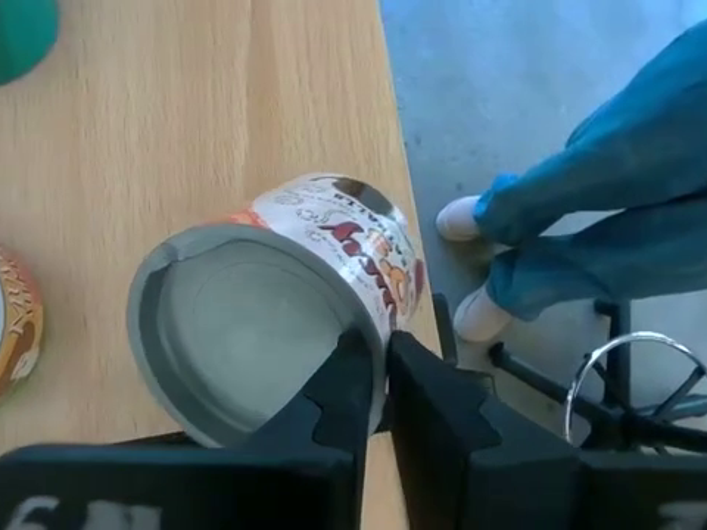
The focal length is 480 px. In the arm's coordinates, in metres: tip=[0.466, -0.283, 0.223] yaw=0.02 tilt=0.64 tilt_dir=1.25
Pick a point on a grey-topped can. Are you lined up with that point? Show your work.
Grey-topped can: at (274, 318)
Where the gripper would land, going straight down: (310, 368)
Gap right in the image ≈ -0.021 m
Gap up in the image ≈ 0.009 m
Image right, in the arm's axes = (cos(yaw), sin(yaw)) = (cos(0.02), sin(0.02)) = (1.000, 0.020)
Image up, in the arm's axes = (-sin(yaw), cos(yaw)) = (-0.020, 1.000)
Move = gap right * image right + gap up * image up = -0.021 * (1.000, 0.020) + 0.009 * (-0.020, 1.000) = (-0.021, 0.009) m
Goal = tip + move = (0.466, -0.283) + (-0.021, 0.009) = (0.445, -0.274) m
Length of the move = sqrt((-0.021)^2 + 0.009^2) = 0.023 m
Lined up (within 0.02 m)? 0.023 >= 0.02, so no
